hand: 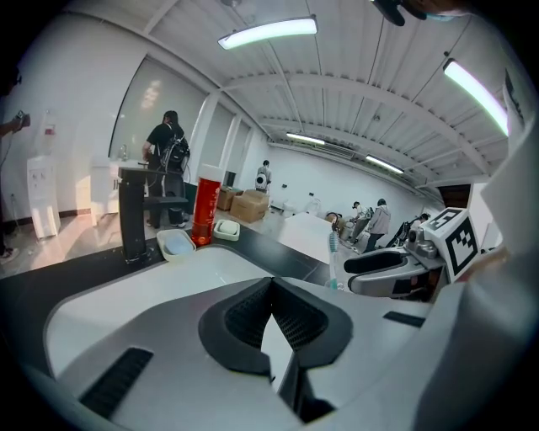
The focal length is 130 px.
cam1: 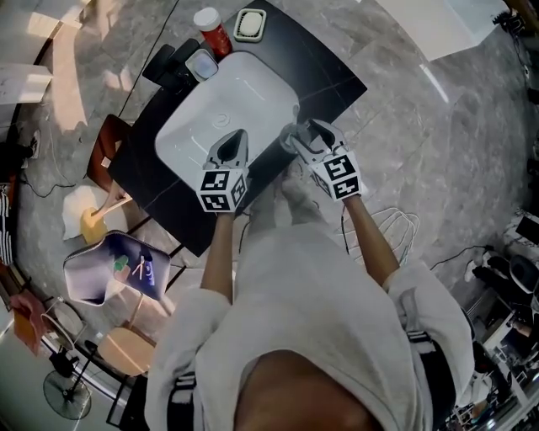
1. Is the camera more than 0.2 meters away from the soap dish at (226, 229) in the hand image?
Yes.
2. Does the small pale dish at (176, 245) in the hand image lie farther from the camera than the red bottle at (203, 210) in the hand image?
No.
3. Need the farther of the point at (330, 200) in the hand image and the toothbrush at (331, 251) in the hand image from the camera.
point at (330, 200) in the hand image
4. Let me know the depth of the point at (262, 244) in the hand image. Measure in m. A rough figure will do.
0.4
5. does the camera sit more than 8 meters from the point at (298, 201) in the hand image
No.
